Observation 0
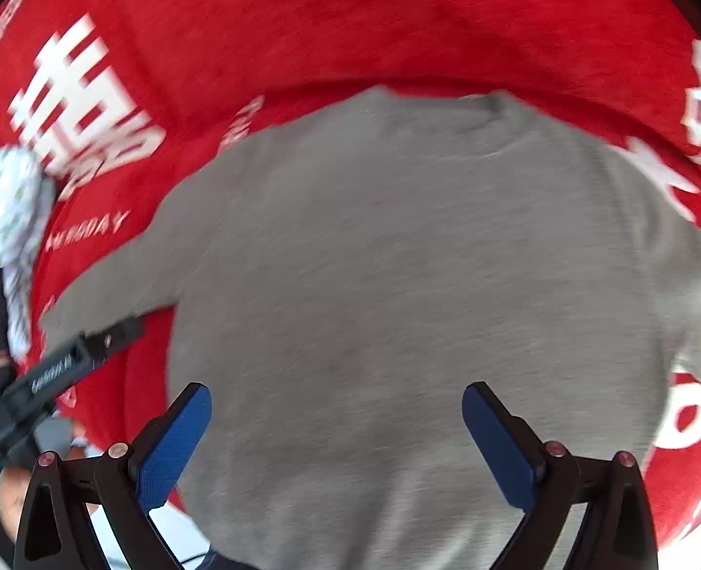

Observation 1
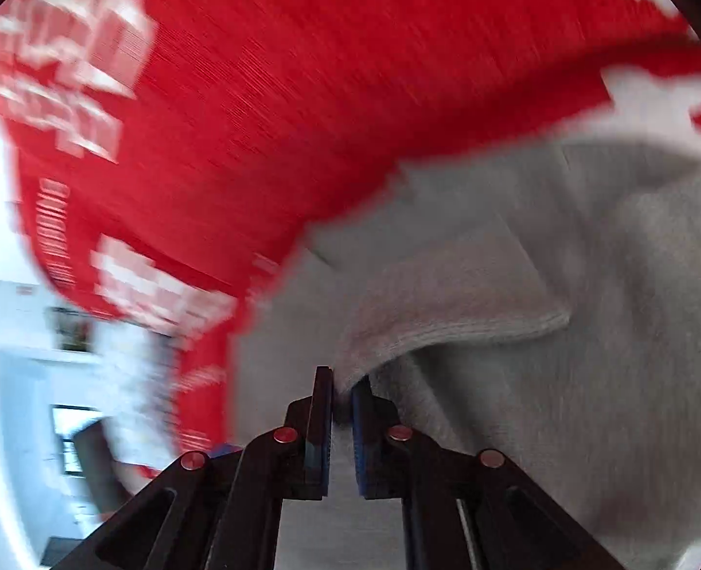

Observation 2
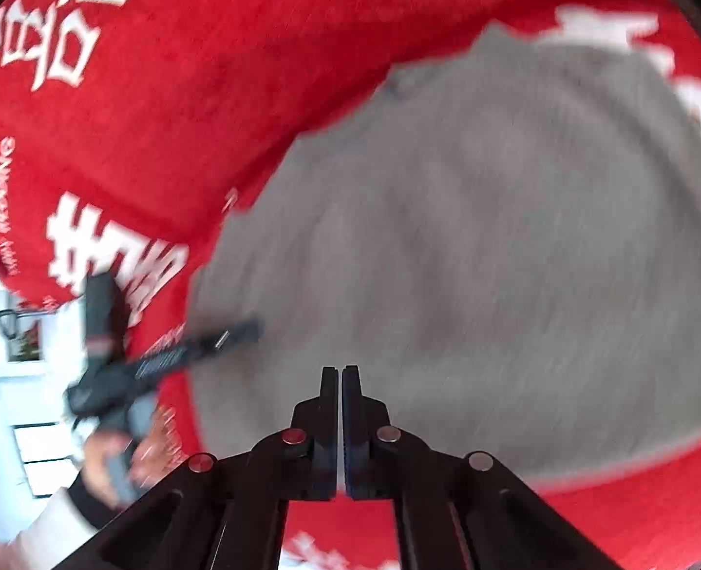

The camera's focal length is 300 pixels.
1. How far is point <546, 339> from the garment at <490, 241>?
roughly 57mm
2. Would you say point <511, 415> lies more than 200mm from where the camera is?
no
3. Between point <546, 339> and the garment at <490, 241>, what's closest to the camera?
Point <546, 339> is nearer the lens.
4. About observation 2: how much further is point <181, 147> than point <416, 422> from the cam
It's 58mm farther away.
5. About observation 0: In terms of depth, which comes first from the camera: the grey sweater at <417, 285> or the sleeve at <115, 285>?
The grey sweater, by the look of it.
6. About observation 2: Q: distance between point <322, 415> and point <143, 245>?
440mm
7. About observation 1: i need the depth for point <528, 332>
About 136mm from the camera.
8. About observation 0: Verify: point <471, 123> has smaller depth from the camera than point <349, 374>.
no
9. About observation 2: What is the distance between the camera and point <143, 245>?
Roughly 385mm from the viewpoint.
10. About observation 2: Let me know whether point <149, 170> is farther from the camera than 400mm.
no
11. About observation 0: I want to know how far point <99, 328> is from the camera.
It's 282mm away.
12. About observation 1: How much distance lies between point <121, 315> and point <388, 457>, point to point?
Best guess: 812mm.
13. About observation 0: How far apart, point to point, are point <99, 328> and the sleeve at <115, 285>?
roughly 64mm
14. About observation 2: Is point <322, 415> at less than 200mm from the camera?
yes
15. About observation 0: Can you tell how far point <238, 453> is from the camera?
The depth is 199mm.
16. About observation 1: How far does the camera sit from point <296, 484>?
63mm, roughly.
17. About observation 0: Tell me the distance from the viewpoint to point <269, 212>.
It's roughly 238mm from the lens.
